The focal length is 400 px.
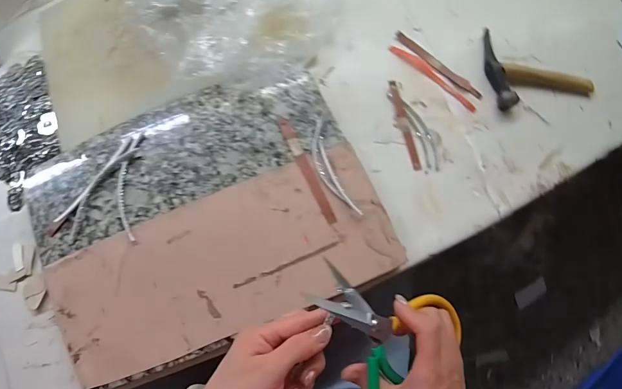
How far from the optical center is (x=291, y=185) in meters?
0.427

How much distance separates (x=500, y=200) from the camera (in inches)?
18.90

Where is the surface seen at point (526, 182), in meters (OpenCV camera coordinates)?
(0.299, -0.022, 0.493)

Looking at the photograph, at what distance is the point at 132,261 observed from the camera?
38.1cm

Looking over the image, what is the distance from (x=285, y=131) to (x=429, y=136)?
0.614 ft

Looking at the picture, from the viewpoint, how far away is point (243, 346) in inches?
11.24

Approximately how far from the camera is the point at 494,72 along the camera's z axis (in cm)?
52.0

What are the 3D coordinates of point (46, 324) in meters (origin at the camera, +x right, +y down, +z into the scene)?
(-0.309, 0.147, 0.371)

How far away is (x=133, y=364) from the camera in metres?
0.349

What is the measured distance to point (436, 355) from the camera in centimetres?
30.0

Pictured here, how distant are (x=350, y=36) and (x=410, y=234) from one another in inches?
11.04

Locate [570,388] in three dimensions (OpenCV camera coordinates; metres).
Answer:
(1.000, 0.692, 1.127)

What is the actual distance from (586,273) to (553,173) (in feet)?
3.388

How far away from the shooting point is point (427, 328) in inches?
11.97

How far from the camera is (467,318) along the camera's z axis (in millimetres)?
1115
